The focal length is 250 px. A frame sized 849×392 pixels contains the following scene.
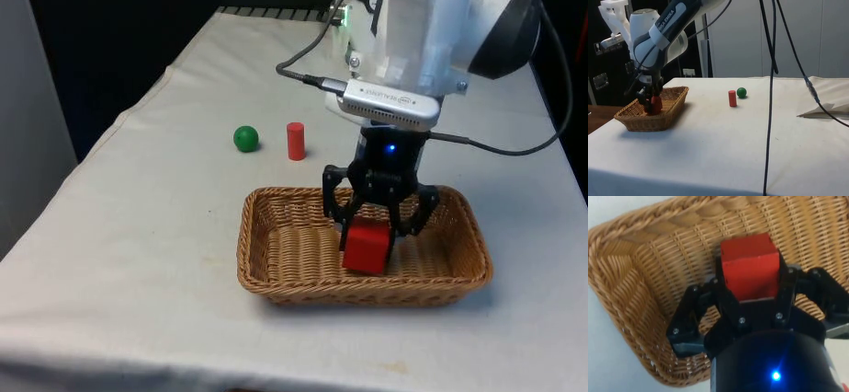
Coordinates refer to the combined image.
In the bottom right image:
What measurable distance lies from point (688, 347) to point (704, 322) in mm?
158

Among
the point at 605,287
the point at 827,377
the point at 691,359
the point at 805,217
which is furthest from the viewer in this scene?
the point at 691,359

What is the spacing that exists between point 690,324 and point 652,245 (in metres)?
0.130

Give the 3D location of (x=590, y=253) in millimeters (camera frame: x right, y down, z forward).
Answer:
(-103, -36, 201)

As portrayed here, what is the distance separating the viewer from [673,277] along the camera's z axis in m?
0.277

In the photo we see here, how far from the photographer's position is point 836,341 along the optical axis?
37.3 cm

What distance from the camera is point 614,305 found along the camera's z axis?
0.223m

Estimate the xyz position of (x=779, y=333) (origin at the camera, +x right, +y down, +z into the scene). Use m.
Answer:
(0.029, 0.017, 0.121)

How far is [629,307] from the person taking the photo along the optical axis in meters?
0.241

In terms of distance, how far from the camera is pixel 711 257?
0.272m

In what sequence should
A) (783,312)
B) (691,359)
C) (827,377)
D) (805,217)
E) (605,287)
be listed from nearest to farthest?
(827,377) < (783,312) < (605,287) < (805,217) < (691,359)

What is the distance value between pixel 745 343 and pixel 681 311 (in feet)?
0.209

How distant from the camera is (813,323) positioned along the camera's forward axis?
0.139m

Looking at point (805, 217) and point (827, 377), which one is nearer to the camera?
point (827, 377)

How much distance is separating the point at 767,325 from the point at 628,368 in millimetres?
271

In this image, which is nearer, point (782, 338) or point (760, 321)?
point (782, 338)

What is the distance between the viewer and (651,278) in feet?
0.894

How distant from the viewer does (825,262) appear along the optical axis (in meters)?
0.298

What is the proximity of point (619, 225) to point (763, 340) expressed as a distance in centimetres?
14.5

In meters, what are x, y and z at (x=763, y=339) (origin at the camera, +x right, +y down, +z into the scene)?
(0.021, 0.020, 0.119)

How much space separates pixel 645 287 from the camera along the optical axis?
0.888ft

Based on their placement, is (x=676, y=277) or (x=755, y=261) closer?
(x=755, y=261)

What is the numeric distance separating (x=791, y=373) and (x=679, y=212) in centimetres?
14.8
